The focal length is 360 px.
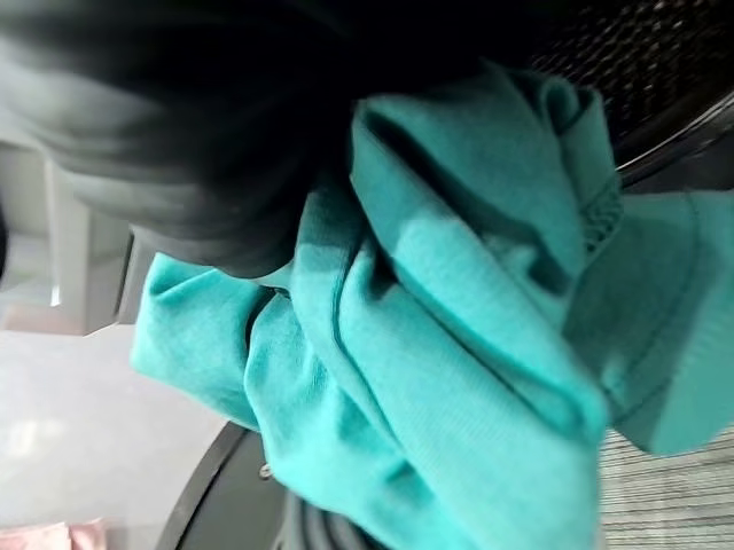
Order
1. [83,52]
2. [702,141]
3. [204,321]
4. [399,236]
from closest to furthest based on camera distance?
[83,52], [399,236], [204,321], [702,141]

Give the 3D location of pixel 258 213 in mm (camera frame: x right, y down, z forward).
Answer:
(-16, -13, 63)

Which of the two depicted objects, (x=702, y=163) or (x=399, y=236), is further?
(x=702, y=163)

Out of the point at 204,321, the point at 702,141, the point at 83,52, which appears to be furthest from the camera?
the point at 702,141

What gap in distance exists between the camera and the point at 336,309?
2.54 inches

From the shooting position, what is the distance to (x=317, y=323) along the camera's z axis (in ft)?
0.214

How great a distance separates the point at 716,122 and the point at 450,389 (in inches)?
15.74

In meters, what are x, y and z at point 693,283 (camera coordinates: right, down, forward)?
(0.070, -0.002, 0.073)

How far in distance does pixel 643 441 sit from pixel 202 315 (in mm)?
121

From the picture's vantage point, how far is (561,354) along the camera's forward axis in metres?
0.058

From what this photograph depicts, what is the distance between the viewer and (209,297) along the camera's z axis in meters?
0.096

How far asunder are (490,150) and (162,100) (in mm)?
48

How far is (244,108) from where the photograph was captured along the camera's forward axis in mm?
50

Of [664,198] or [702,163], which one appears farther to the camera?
[702,163]

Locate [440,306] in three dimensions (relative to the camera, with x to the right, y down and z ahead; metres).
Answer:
(0.015, 0.003, 0.061)

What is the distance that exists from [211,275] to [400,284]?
5.6cm

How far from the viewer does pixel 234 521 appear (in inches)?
7.66

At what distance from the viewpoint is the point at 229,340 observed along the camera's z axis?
96mm

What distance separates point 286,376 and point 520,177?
62 mm

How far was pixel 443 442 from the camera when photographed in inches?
2.55

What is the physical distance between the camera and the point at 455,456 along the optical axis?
64mm

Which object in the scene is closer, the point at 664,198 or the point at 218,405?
the point at 664,198
